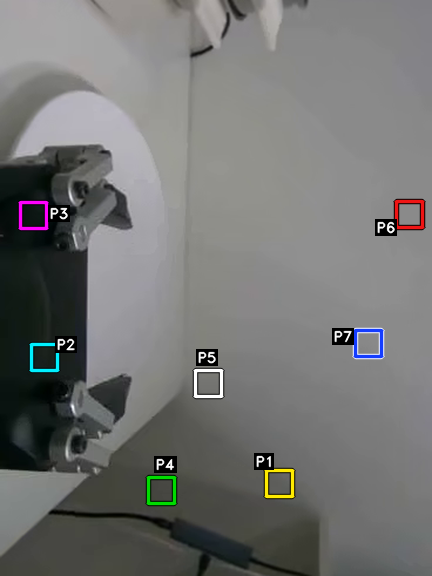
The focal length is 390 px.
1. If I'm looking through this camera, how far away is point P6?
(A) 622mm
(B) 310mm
A
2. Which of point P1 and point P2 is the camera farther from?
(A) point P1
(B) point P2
A
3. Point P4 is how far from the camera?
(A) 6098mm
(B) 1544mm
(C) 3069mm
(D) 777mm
D
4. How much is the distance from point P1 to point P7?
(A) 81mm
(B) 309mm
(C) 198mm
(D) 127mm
B
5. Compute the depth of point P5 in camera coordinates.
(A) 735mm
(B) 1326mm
A
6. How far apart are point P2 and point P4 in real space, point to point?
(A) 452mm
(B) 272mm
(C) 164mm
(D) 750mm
D
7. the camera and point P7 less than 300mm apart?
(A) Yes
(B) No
B
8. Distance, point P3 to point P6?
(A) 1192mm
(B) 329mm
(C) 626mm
C
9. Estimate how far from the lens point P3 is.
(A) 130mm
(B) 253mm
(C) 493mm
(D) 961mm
A
